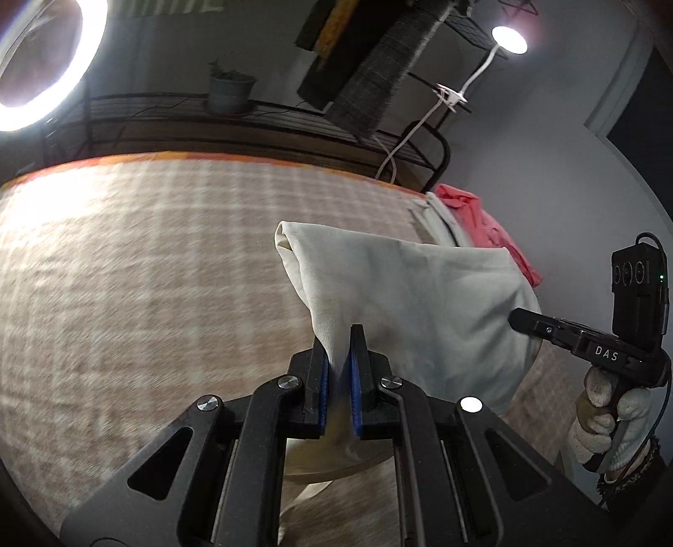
Checking: how far is the point at column 357, row 356 from my camera right now? Roughly is fine.
Roughly 4 in from the viewpoint.

Is the distance from the camera to the point at column 157, row 157 smaller than the distance from the camera to the point at column 282, row 96?
yes

Any idea how far the point at column 372, row 71 is from the point at column 408, row 65? Roughly is fine.
The distance is about 4 in.

Estimate the camera's range to the point at column 408, row 65. Roughly is fine.
It's about 19 in away.

Would you say the point at column 372, row 71 or the point at column 411, row 357 is farther from the camera?
It would be the point at column 372, row 71.

